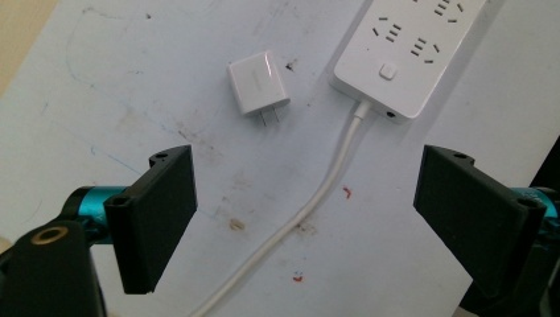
The distance from the camera to the spot at (466, 193) comes out to 83 millimeters.
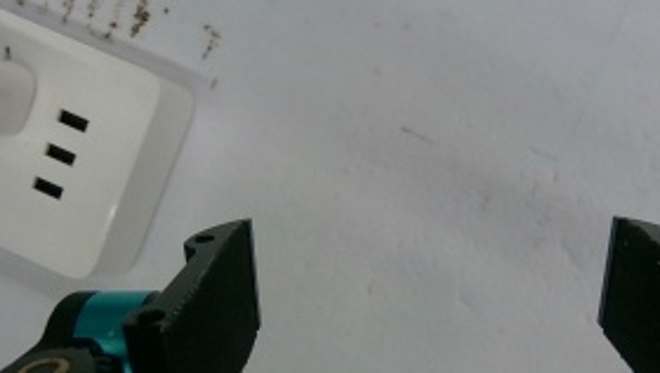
The distance from the camera to the spot at (449, 109) comes out to 212 millimeters.
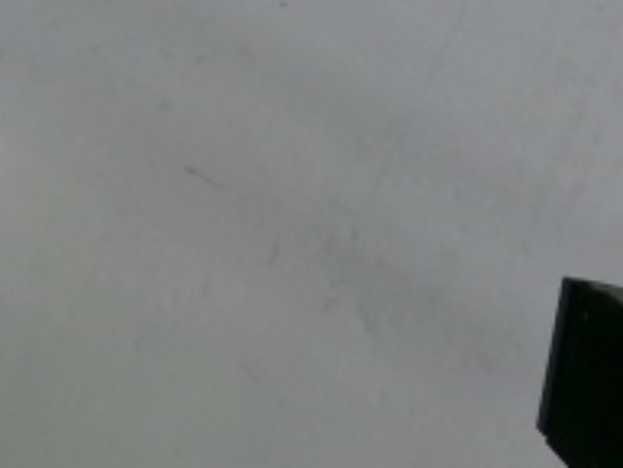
The distance from the camera to the spot at (263, 98) comes out to 269 millimeters.
